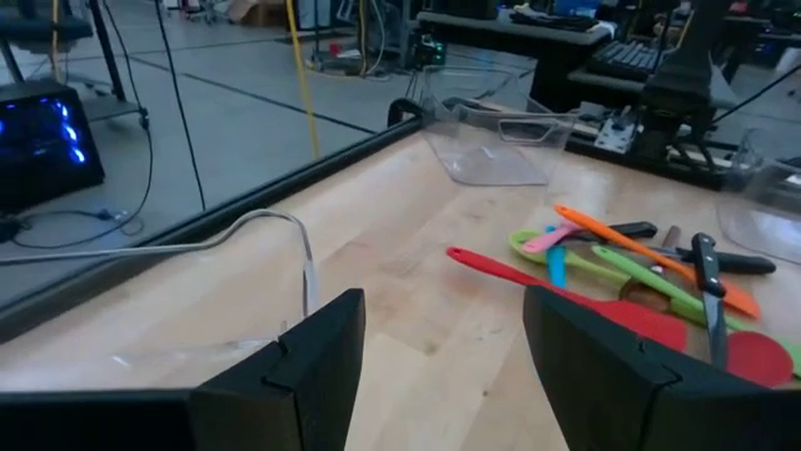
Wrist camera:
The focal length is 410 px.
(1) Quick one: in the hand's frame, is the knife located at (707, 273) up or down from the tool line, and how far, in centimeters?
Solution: 11.3 centimeters down.
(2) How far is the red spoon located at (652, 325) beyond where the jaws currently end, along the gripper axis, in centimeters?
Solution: 18.5 centimeters.
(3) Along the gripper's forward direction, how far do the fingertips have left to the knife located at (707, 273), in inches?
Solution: 9.7 inches.
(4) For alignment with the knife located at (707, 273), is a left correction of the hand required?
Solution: No.
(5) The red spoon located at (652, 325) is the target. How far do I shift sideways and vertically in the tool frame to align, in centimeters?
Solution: 19.1 centimeters right, then 12.9 centimeters down.
